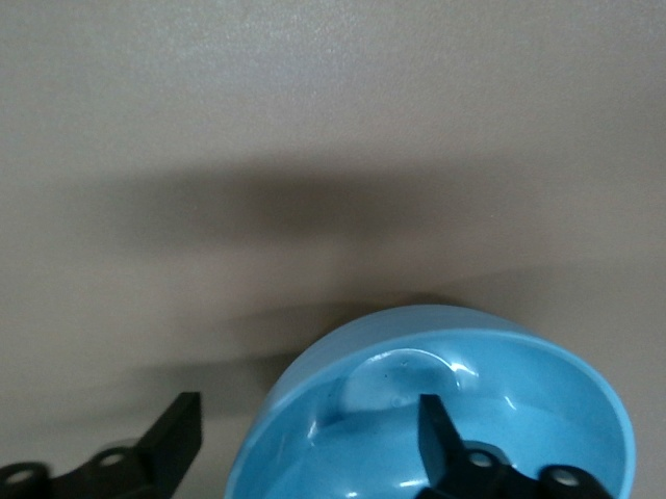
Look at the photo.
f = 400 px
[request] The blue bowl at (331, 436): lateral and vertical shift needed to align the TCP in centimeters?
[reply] 0.8cm to the right, then 1.7cm down
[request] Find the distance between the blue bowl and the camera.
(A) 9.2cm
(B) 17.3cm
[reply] B
